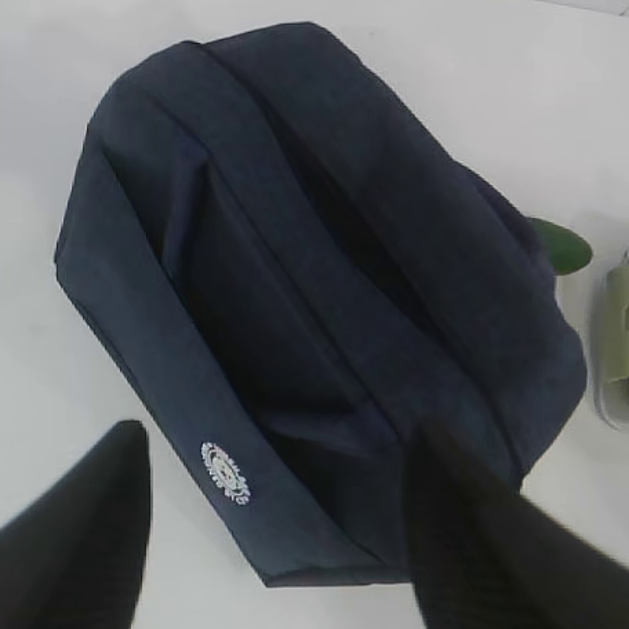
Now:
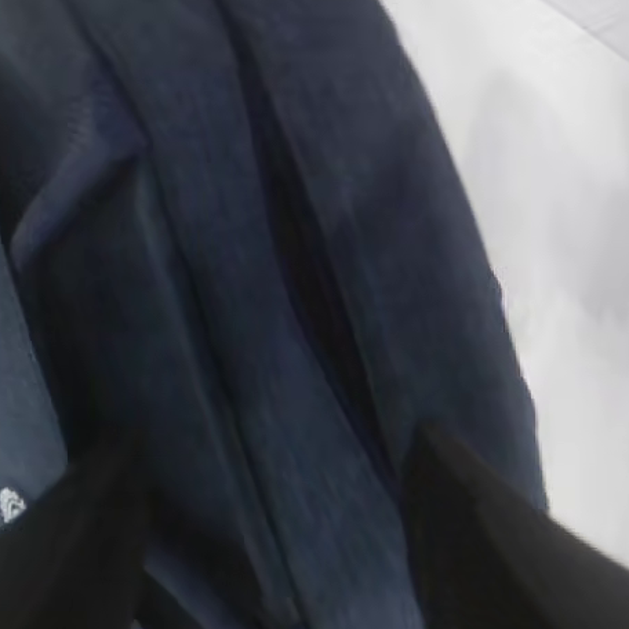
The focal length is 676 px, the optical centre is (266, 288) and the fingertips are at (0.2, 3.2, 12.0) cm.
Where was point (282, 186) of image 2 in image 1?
[312, 173]
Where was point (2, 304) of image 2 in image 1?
[167, 303]
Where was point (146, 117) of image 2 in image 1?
[204, 140]
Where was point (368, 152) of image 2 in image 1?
[363, 135]
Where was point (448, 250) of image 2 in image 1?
[434, 177]
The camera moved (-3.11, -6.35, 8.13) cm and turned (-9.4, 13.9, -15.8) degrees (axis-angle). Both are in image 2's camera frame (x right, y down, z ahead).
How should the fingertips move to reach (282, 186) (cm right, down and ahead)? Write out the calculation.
In image 1: (312, 173)
Lens distortion: small
Without the rotation = (312, 173) rotated by (9.4, -13.9, 15.8) degrees = (194, 49)
Disparity in y = 49 - 186 = -137 px
Pixels from centre = 49 - 288 = -239 px
Depth = (focal length · move down - pixels from centre · move ahead) / disparity = (676 · (-6.35) - (-239) · 8.13) / (-137) = (-4292.6 - (-1943.07)) / (-137) = -2349.53 / (-137) = 17.1 cm
Right of the camera = (x - centre x) · depth / focal length = (282 - 266) · 17.1 / 676 = 0.4 cm
Down from the camera = (y - centre y) · depth / focal length = (186 - 288) · 17.1 / 676 = -2.6 cm
Offset = (right, down, depth) - fingertips = (0.4, -2.6, 17.1) - (0.2, 3.2, 12.0) = (0.2, -5.8, 5.1) cm
If I closed now, would that point be between the fingertips? no
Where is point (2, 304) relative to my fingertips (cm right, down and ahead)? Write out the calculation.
In image 1: (167, 303)
Lens distortion: small
Without the rotation = (167, 303) rotated by (9.4, -13.9, 15.8) degrees = (5, 136)
Disparity in y = 136 - 304 = -168 px
Pixels from centre = 136 - 288 = -152 px
Depth = (focal length · move down - pixels from centre · move ahead) / disparity = (676 · (-6.35) - (-152) · 8.13) / (-168) = (-4292.6 - (-1235.76)) / (-168) = -3056.84 / (-168) = 18.2 cm
Right of the camera = (x - centre x) · depth / focal length = (2 - 266) · 18.2 / 676 = -7.1 cm
Down from the camera = (y - centre y) · depth / focal length = (304 - 288) · 18.2 / 676 = 0.4 cm
Offset = (right, down, depth) - fingertips = (-7.1, 0.4, 18.2) - (0.2, 3.2, 12.0) = (-7.3, -2.8, 6.2) cm
If I closed now, would that point be between the fingertips? no
